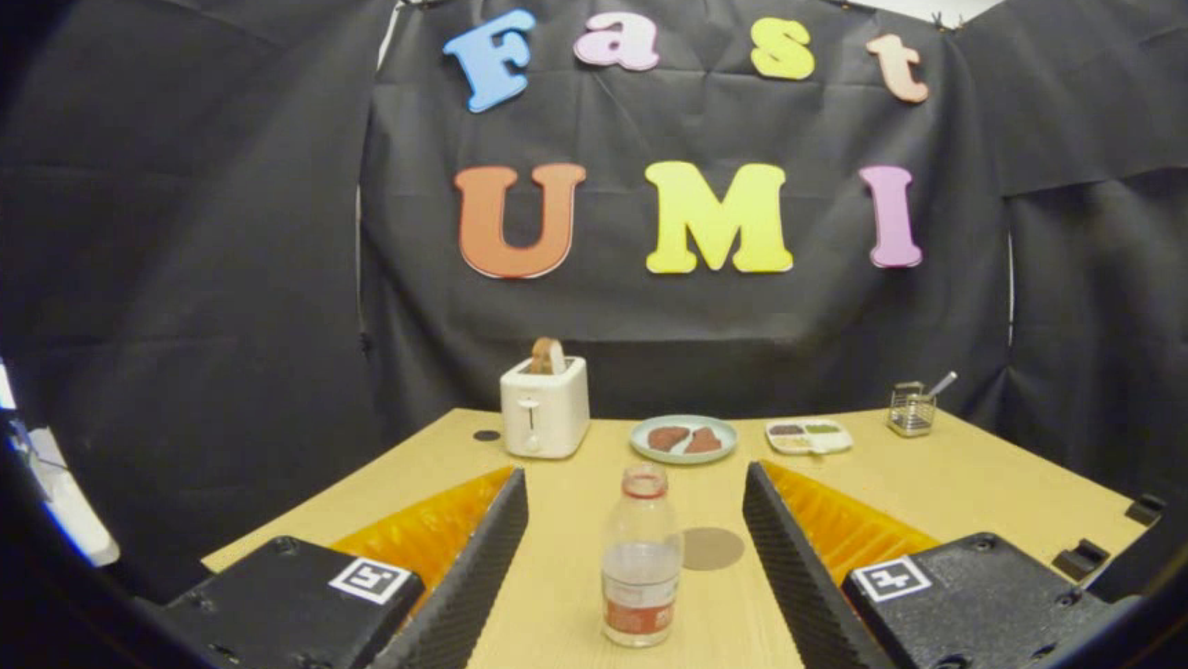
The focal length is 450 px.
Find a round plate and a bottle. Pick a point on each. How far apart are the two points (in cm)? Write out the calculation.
Round plate: at (691, 422), depth ~ 86.4 cm
Bottle: at (641, 551), depth ~ 24.9 cm
Offset across the image ~ 14.7 cm
Depth offset = 86.4 - 24.9 = 61.5 cm
Total distance = sqrt(offset across the image**2 + depth offset**2) = sqrt(14.7**2 + 61.5**2) = 63.2 cm
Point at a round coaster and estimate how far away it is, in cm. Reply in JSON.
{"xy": [709, 544], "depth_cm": 45.4}
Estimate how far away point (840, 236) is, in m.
1.011
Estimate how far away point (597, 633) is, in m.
0.299
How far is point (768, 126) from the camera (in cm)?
102.6
